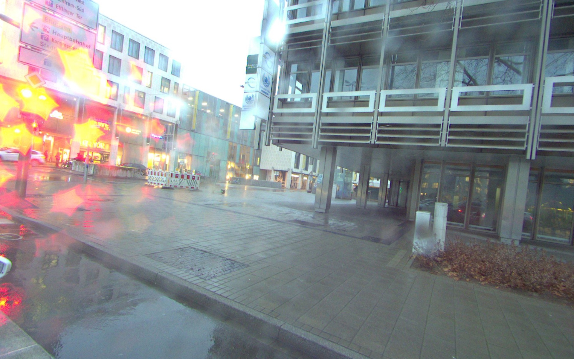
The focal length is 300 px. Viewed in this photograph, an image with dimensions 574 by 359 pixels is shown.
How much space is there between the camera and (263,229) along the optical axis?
8.14 meters

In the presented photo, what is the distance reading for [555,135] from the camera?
9924mm

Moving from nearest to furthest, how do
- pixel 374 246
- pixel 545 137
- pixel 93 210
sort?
pixel 374 246, pixel 93 210, pixel 545 137

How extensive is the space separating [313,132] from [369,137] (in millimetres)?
2450

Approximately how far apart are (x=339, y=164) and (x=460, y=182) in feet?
35.5

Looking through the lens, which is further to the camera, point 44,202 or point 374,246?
point 44,202

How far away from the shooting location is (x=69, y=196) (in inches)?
415

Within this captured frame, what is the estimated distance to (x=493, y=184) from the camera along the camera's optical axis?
56.3 feet

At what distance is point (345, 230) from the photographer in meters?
9.82

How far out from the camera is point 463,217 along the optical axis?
545 inches

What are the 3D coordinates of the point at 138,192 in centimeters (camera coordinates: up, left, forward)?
(-25, 716, 1409)

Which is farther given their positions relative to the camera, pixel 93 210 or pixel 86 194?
pixel 86 194

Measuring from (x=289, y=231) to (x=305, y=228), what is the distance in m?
1.03

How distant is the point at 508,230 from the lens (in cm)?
1073

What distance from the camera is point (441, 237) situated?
7.30 m

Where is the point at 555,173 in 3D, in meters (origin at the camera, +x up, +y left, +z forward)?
(0.55, -11.36, 12.53)

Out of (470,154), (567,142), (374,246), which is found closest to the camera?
(374,246)

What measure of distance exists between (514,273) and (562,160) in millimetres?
8093

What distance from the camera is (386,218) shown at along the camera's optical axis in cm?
1479

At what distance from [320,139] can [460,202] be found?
737 cm

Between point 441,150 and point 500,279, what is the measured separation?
6.91 m

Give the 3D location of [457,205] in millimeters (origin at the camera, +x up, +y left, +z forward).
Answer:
(-834, -8006, 13957)

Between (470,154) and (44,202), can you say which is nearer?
(44,202)
